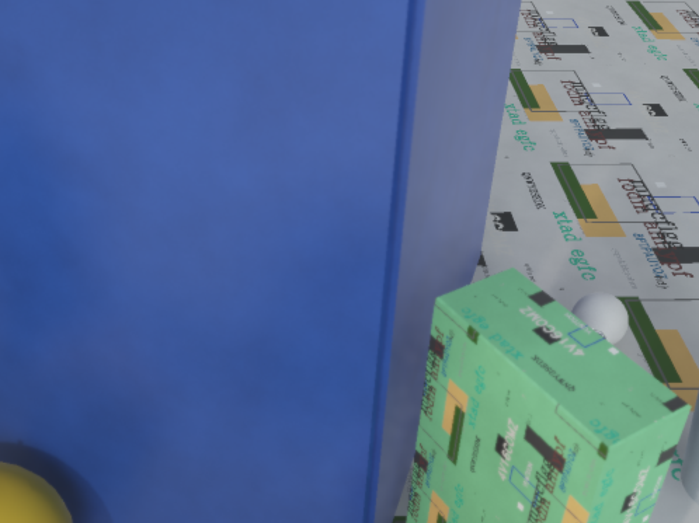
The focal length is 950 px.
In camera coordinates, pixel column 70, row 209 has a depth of 35.5 centimetres.
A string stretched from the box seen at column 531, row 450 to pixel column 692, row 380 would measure 29.2 centimetres.
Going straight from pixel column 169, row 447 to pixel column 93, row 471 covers 5.3 centimetres.
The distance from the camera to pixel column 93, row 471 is 44.8 centimetres.
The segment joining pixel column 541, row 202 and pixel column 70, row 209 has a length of 46.8 centimetres.
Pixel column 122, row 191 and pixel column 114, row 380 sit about 10.1 centimetres from each other.
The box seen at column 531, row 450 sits 33.8 centimetres from the camera.
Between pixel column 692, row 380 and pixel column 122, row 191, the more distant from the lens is pixel column 692, row 380.
